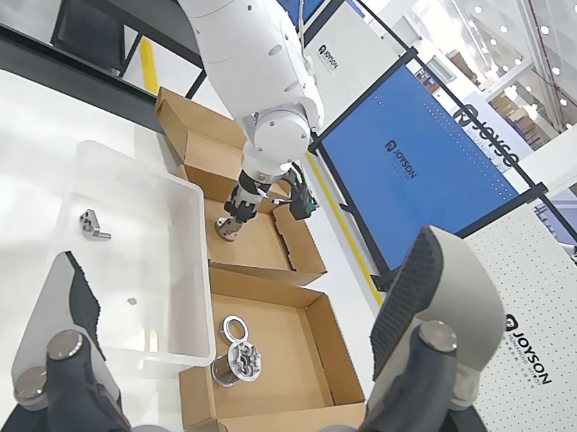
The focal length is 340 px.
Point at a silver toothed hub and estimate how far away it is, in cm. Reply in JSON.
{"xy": [240, 363], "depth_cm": 45.5}
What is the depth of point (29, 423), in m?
0.072
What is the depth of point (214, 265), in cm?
55.2
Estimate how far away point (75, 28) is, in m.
1.589
